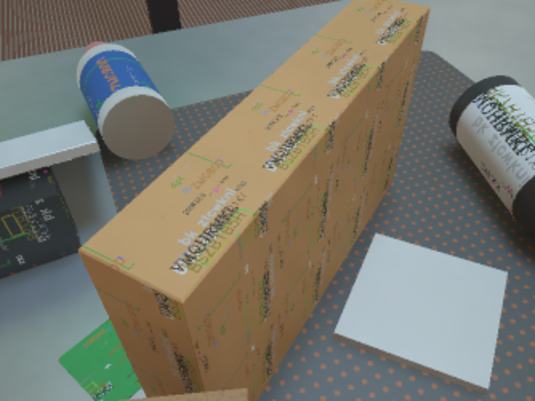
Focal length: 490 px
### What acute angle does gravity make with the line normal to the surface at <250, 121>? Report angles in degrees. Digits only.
0

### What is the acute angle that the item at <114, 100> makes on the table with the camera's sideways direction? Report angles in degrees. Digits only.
63

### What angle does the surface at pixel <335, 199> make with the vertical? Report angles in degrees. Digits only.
0

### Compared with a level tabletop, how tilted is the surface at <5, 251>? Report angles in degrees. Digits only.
90

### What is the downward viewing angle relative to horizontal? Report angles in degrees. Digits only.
43

